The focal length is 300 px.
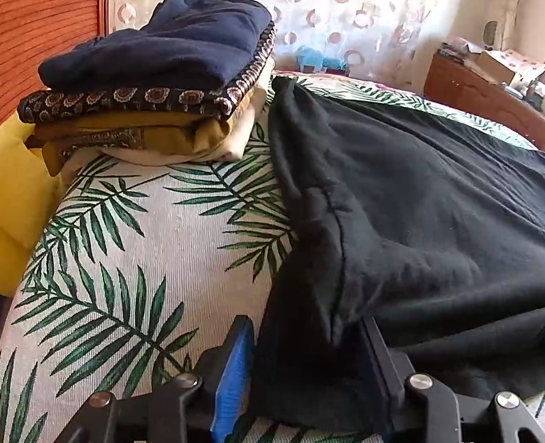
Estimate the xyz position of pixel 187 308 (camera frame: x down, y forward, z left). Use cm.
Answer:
(3.9, 12.9, 3.9)

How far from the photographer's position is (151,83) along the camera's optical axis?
166 millimetres

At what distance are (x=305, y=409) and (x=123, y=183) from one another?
180 millimetres

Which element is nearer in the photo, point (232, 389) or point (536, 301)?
point (232, 389)

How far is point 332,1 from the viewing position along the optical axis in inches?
61.95

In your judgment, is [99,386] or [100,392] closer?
[100,392]

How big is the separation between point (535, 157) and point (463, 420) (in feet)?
1.50

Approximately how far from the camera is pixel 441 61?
1745 millimetres

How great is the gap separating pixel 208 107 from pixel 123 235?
0.297 feet

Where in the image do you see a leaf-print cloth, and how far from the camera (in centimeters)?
[156,257], 14.8 centimeters

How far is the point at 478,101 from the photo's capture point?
144.5 centimetres

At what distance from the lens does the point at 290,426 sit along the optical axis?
9.5 cm

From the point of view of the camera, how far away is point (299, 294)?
12.0 cm

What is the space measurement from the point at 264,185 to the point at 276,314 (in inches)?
3.92

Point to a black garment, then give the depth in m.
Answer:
[433,217], 0.173 m

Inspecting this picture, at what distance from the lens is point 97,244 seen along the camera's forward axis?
0.15 metres

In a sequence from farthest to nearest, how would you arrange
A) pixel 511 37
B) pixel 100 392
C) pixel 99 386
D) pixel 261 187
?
1. pixel 511 37
2. pixel 261 187
3. pixel 99 386
4. pixel 100 392

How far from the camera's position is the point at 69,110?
164 millimetres

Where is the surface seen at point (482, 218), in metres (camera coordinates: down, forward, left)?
(-0.006, 0.187, -0.157)

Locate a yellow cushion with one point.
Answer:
[1, 217]
